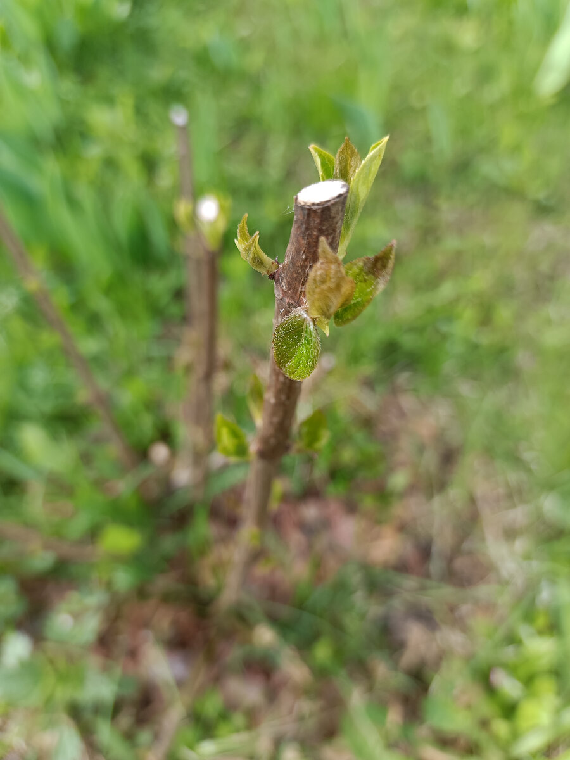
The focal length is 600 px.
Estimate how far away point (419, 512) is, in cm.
41.1
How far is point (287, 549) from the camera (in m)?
0.396
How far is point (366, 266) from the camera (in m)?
0.129
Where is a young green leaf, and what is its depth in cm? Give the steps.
Position in the image: (360, 191)
Edges: (338, 254), (385, 137)
Apparent span = sqrt((385 - 338)^2 + (254 - 137)^2) = 126 px
Actual span: about 2.5 cm
Distance from the camera = focal length * actual span / apparent span = 600 * 2.5 / 126 = 11.9 cm
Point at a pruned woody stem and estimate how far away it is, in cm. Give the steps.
Position in the image: (280, 387)
Edges: (231, 605), (322, 183)
Apparent span = sqrt((322 - 231)^2 + (605 - 183)^2) = 432 px
Actual span: about 10.9 cm
Distance from the camera = focal length * actual span / apparent span = 600 * 10.9 / 432 = 15.1 cm
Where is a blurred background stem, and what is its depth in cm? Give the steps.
Position in the image: (197, 322)
Edges: (179, 106), (201, 495)
Apparent span = sqrt((201 - 179)^2 + (495 - 106)^2) = 390 px
Actual span: about 18.4 cm
Distance from the camera = focal length * actual span / apparent span = 600 * 18.4 / 390 = 28.3 cm
